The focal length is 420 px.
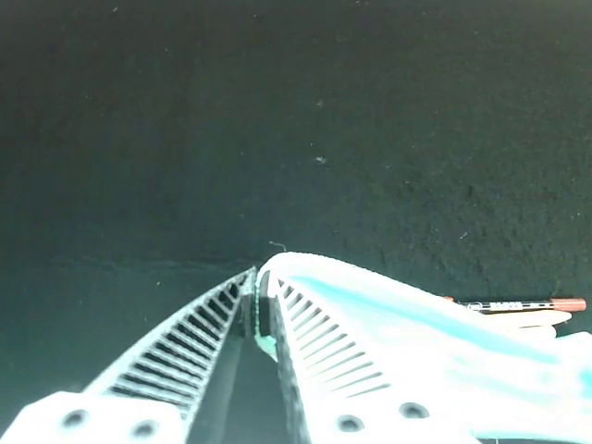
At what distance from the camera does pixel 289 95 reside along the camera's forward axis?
1.252 feet

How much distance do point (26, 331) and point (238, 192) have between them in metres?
0.20

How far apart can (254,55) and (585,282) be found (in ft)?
1.11

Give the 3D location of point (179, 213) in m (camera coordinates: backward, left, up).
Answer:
(-0.356, 0.099, 0.005)

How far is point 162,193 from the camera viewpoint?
14.22 inches

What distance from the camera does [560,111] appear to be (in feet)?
1.20

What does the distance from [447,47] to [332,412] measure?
39.0 cm

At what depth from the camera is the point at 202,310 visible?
0.373 ft

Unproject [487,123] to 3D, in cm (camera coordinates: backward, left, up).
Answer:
(-36.5, -16.7, 8.3)

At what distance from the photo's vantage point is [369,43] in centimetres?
39.2

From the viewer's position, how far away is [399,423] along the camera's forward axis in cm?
7.4

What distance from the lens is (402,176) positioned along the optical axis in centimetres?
35.6

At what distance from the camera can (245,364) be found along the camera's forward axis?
1.039 ft

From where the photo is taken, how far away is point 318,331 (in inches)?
4.12

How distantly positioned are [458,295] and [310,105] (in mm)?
204

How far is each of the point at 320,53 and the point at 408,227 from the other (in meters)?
0.18

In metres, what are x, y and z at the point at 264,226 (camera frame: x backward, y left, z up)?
(-0.350, 0.027, -0.006)

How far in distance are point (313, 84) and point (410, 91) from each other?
0.09 meters

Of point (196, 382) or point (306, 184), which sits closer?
point (196, 382)
